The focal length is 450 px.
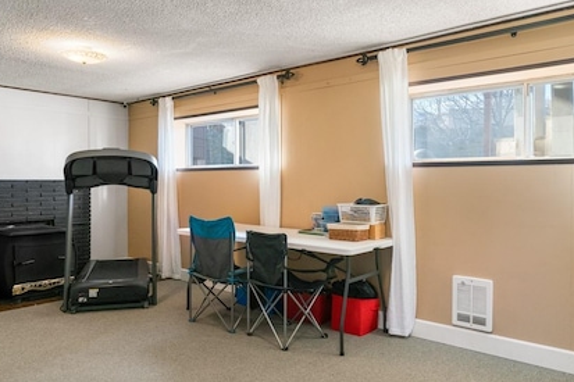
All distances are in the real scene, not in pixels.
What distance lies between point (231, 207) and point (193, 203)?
682 millimetres

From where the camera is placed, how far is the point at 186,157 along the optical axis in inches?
243

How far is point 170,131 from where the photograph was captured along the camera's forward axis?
5.86m

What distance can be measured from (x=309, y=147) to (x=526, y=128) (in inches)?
74.5

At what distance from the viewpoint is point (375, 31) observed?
11.8ft

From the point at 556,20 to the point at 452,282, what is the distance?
204 cm

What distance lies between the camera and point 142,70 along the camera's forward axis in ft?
15.5

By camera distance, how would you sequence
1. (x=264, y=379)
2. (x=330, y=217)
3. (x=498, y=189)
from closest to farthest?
(x=264, y=379), (x=498, y=189), (x=330, y=217)

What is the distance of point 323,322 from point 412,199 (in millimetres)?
1380

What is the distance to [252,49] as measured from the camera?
159 inches

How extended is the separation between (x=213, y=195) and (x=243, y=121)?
985 millimetres

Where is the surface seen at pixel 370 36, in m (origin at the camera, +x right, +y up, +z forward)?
(0.68, 1.26, 3.74)

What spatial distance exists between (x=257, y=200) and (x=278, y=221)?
487 mm

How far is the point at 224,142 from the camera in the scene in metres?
5.72

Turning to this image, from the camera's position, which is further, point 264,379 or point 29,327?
point 29,327

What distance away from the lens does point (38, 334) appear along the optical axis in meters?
3.77

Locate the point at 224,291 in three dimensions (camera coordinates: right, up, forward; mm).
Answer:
(-735, -1169, 5259)

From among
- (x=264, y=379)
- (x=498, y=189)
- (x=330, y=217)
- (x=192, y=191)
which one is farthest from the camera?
(x=192, y=191)

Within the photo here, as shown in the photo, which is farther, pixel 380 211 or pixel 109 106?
pixel 109 106

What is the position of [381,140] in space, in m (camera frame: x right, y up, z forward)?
(0.82, 0.44, 4.01)

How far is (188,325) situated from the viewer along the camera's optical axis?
4032mm

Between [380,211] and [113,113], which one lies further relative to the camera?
[113,113]

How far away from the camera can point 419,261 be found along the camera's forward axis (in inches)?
151
